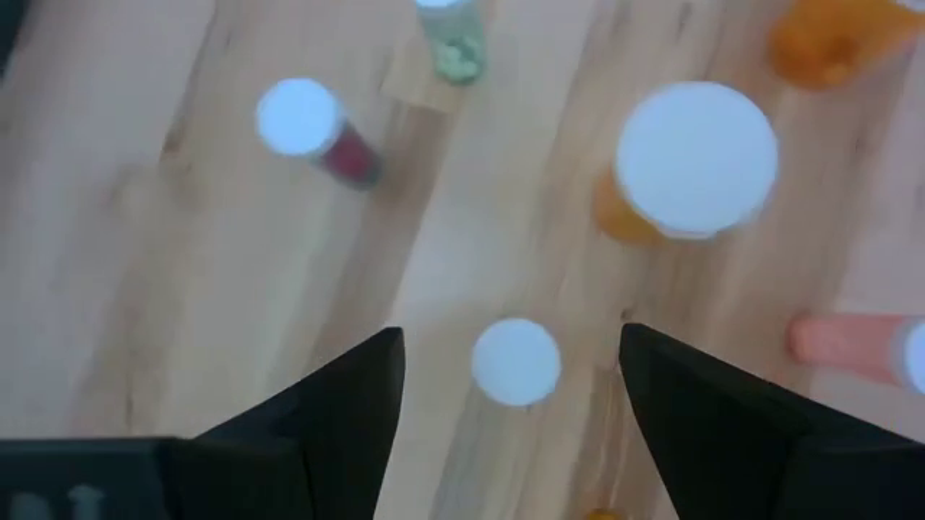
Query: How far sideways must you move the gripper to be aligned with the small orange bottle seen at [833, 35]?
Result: right 5.0 inches
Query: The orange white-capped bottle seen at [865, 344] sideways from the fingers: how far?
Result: right 4.7 inches
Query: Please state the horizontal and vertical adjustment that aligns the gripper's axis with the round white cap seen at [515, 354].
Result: right 0.2 inches, then down 0.8 inches
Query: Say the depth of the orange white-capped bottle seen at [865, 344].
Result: 5.9 inches
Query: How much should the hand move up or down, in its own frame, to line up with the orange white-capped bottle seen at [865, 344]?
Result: down 0.8 inches
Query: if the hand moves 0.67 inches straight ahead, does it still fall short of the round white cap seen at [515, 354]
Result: yes
